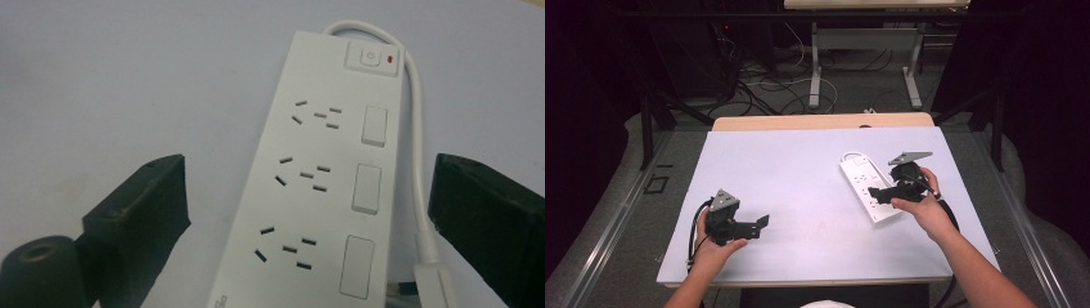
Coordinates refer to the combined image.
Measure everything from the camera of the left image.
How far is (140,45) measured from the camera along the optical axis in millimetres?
279

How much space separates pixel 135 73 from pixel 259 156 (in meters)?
0.146

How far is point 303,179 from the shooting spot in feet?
0.603

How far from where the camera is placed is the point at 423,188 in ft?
0.662

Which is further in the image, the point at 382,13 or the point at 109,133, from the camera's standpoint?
the point at 382,13

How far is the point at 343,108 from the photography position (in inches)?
8.15

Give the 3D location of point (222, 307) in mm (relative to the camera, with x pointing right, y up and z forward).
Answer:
(-24, -75, 154)

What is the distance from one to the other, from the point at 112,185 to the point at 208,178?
0.066 meters

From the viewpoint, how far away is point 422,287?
14.7cm

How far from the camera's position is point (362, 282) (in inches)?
6.10

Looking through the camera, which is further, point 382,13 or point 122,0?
point 122,0

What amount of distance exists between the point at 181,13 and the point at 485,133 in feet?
0.917

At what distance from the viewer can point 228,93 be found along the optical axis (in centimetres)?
24.8

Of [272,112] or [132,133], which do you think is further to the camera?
[132,133]

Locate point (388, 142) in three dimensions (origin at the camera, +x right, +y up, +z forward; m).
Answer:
(0.072, 0.007, 0.193)

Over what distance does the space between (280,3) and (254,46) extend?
0.204ft

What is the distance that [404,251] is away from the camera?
0.604ft

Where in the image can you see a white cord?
(417, 158)
